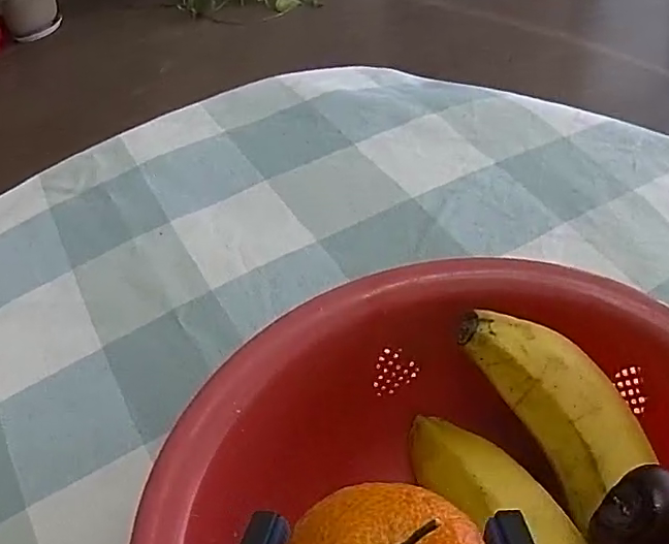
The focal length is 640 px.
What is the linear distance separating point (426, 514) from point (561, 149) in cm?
28.3

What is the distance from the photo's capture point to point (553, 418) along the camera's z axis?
0.578 ft

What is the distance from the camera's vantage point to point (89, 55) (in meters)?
1.500

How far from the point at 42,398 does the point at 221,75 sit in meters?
1.229

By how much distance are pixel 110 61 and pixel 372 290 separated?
58.60 inches

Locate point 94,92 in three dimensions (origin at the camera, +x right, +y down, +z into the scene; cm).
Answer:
(-55.3, -42.7, 136.5)

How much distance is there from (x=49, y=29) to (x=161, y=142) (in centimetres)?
160.6

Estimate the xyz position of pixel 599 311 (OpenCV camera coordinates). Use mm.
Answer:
(83, 11, 188)

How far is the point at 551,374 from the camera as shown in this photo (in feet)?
0.585

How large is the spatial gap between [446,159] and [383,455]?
0.179 metres

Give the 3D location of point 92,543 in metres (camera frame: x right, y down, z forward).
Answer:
(-0.088, 0.092, 0.199)

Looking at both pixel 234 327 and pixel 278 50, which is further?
pixel 278 50

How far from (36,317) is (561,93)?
4.127 ft

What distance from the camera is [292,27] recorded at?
150.7cm

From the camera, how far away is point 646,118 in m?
1.229

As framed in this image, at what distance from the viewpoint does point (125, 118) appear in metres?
1.281

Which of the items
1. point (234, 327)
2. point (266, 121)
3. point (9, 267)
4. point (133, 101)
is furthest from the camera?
point (133, 101)

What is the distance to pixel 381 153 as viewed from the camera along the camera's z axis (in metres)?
0.336

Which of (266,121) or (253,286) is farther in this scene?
(266,121)

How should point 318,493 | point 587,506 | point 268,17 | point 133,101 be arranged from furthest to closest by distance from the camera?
1. point 268,17
2. point 133,101
3. point 318,493
4. point 587,506

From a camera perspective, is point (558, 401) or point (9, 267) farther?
point (9, 267)

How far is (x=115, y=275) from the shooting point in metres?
0.286

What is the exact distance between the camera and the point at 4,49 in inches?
63.39
